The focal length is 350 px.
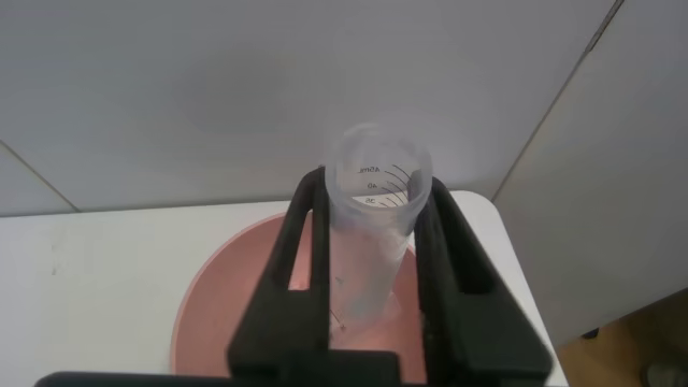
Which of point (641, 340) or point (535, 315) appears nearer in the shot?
point (535, 315)

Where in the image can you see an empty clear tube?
[371,231]

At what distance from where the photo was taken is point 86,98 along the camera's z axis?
0.22 meters

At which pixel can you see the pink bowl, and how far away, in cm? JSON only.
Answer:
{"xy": [232, 290], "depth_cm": 22.4}

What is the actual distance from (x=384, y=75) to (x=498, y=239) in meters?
0.18

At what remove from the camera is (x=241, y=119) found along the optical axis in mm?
246

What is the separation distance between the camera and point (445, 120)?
0.881ft

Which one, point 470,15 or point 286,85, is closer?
point 470,15

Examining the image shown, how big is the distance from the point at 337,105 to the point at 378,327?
0.15 m

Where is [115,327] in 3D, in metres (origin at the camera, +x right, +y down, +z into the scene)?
(-0.165, 0.095, 0.253)

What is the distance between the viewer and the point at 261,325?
0.07 m

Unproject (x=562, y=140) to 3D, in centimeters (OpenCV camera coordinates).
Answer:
(19.3, -5.0, 30.2)

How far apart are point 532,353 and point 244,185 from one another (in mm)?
272

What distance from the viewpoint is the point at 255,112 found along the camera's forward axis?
242 millimetres

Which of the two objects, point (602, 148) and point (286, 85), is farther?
point (602, 148)

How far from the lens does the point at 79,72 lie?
205mm

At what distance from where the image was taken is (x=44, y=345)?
24.5 cm

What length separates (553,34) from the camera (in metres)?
0.22

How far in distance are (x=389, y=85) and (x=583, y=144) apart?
199 millimetres
